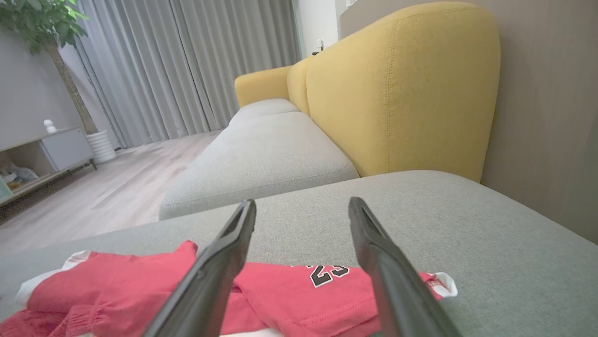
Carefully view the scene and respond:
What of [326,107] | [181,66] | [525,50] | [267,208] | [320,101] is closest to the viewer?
[267,208]

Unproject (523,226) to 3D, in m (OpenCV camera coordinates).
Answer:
(0.270, 0.047, 0.267)

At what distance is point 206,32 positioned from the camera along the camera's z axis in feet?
9.718

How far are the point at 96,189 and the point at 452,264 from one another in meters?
2.432

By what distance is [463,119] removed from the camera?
0.528 metres

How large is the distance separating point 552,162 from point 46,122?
3532 millimetres

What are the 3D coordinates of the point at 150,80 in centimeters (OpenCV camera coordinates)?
(-203.2, -145.0, 307.2)

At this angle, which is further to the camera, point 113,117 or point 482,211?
point 113,117

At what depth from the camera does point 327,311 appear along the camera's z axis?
176mm

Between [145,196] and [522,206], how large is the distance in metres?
1.813

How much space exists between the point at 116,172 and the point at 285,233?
261.6 centimetres

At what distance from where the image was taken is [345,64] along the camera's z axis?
0.696 m

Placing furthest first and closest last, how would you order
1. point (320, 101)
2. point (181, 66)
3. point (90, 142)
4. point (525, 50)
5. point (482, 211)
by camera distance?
point (181, 66), point (90, 142), point (320, 101), point (525, 50), point (482, 211)

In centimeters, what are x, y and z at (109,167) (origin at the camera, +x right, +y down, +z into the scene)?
(-206.5, -21.8, 244.8)

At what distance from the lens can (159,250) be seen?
12.69 inches

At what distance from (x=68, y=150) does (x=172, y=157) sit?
926mm

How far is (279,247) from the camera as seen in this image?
28.7 centimetres

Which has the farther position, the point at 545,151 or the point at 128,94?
the point at 128,94

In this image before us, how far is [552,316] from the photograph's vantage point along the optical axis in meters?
0.172

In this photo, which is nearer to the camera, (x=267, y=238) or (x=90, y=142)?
(x=267, y=238)

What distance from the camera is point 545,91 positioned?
0.445m

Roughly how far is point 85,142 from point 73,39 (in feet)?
3.533

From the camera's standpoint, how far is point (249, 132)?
1.022 m
